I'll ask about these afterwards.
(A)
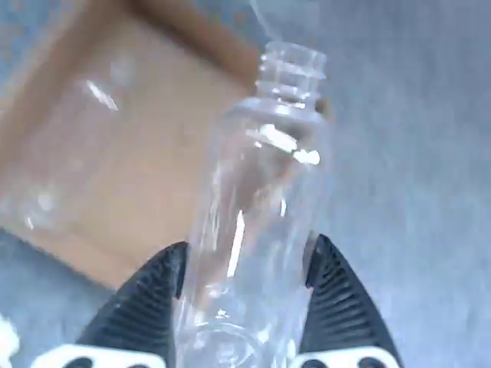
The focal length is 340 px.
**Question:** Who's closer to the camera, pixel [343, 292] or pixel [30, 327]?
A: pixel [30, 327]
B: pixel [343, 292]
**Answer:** B

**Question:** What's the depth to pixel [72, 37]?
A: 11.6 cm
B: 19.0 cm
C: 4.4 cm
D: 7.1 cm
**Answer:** B

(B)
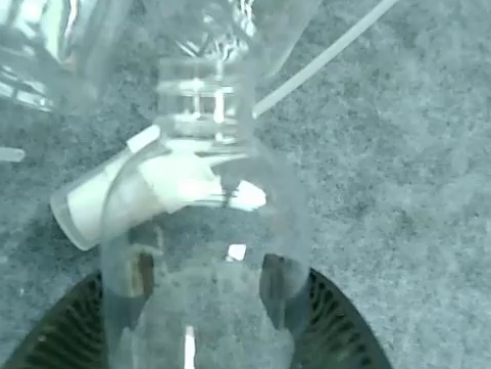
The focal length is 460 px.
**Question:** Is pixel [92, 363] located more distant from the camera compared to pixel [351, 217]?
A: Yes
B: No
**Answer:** B

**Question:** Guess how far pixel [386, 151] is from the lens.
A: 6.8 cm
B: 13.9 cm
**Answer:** B

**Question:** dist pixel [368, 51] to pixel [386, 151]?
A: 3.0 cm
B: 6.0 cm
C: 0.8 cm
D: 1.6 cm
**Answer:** A

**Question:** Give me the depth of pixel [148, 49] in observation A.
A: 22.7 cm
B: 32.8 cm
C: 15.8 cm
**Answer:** A

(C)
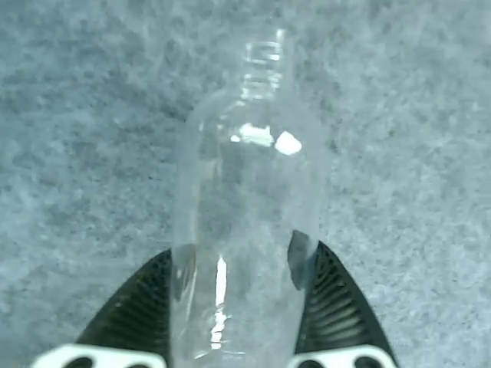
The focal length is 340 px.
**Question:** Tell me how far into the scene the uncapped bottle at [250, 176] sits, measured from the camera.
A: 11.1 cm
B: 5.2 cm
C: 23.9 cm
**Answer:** A

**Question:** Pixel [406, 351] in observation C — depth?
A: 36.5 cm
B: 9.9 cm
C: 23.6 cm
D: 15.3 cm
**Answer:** D

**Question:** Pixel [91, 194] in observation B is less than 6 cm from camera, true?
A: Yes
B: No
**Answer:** B

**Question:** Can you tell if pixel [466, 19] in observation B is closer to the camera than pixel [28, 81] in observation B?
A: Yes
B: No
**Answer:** B

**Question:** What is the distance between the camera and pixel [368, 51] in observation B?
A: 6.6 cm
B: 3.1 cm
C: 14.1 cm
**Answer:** C

